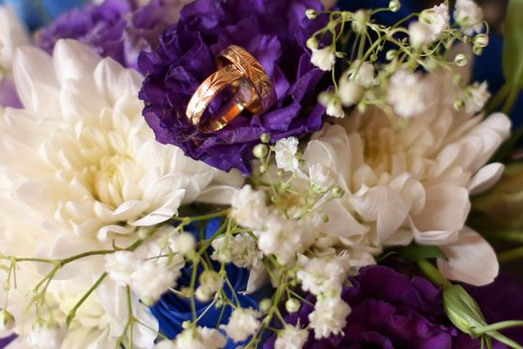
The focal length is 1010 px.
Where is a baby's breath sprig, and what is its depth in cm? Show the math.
Pixel: (396, 56)
Endpoints: (314, 63), (488, 43)
Apparent size = sqrt((488 - 314)^2 + (63 - 43)^2) = 175 px
True size: about 4.6 cm
Depth = focal length * true size / apparent size = 1010 * 4.6 / 175 = 26.5 cm
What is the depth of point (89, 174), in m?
0.289
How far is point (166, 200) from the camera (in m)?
0.278
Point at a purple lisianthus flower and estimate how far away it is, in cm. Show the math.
Pixel: (197, 62)
Endpoints: (156, 134), (320, 2)
Apparent size = sqrt((320 - 156)^2 + (134 - 2)^2) = 211 px
True size: about 5.8 cm
Depth = focal length * true size / apparent size = 1010 * 5.8 / 211 = 27.8 cm
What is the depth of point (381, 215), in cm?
27.6
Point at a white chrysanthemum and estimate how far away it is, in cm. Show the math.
Pixel: (412, 179)
Endpoints: (304, 159), (492, 183)
Apparent size = sqrt((492 - 304)^2 + (183 - 159)^2) = 190 px
True size: about 5.4 cm
Depth = focal length * true size / apparent size = 1010 * 5.4 / 190 = 28.7 cm
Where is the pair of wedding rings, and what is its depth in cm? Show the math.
Pixel: (230, 91)
Endpoints: (192, 123), (261, 65)
Apparent size = sqrt((261 - 192)^2 + (123 - 65)^2) = 90 px
True size: about 2.5 cm
Depth = focal length * true size / apparent size = 1010 * 2.5 / 90 = 28.1 cm
